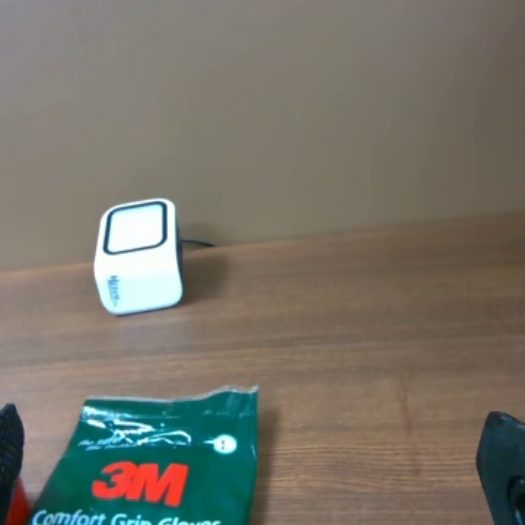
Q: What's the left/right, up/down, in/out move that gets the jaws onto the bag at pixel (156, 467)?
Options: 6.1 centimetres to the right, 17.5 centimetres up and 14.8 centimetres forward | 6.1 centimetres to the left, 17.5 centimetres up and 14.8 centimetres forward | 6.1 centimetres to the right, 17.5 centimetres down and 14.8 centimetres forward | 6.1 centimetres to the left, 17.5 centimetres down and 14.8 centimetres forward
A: 6.1 centimetres to the left, 17.5 centimetres down and 14.8 centimetres forward
